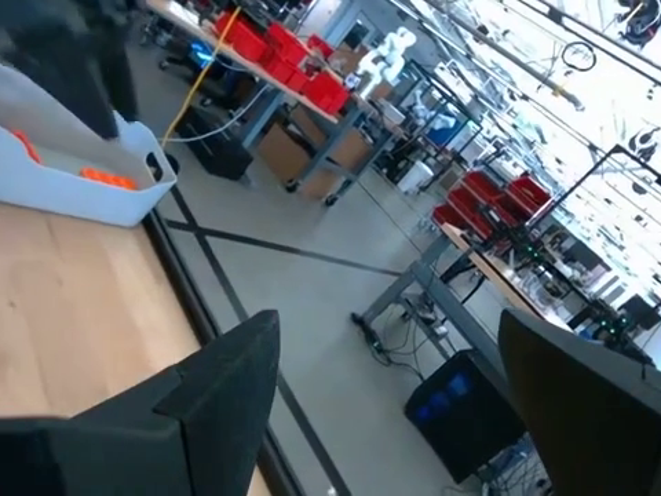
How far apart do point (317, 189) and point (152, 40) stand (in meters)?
1.980

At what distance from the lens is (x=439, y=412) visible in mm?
2303

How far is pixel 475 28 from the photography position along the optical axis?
4.853m

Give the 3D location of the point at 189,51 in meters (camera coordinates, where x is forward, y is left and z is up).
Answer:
(3.891, 1.222, 1.704)

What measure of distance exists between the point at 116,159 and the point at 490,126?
4.773 meters

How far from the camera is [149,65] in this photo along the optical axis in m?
3.707

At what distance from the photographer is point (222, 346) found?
0.270 ft

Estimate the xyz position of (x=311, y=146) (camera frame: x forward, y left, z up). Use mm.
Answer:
(3743, 152, 849)

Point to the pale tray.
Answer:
(57, 166)

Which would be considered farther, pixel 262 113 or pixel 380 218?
pixel 380 218

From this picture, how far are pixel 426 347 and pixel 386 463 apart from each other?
3.710 feet

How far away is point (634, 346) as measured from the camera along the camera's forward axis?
8.058 feet

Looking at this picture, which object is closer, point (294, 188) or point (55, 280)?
point (55, 280)

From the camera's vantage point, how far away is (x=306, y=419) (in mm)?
1817

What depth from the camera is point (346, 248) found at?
11.905 ft

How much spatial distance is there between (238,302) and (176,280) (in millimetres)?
1624

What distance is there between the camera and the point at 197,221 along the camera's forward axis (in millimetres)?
2409

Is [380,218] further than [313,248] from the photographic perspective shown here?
Yes
